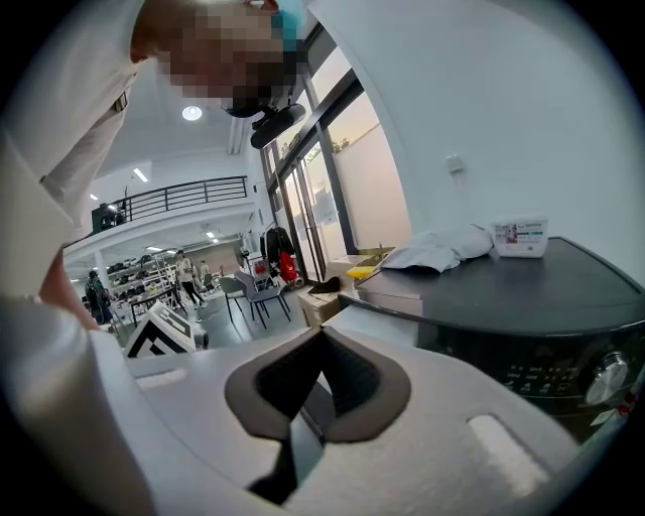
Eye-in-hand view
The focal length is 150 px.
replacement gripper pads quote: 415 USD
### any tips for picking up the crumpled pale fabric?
Pinch a raised fold from above and lift slowly so it doesn't drag anything along with it.

### The cloth near column 443, row 249 is less than 0.5m from camera, true? Yes or no?
Yes.

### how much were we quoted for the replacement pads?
415 USD

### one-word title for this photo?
Workshop

### How far does the surface at column 302, row 285 lie from the point of view of this shot (m)? Just the number.
3.20

### distance camera the surface at column 358, row 119
In m, please. Just the number.
1.31

### For the log: distance between the surface at column 302, row 285 and the cloth near column 443, row 249 (m)? Just the number.
3.05

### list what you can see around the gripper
A black-topped appliance with a knob, a crumpled pale cloth, a white tub with a label, some chairs, tall windows, a railing and a few people.

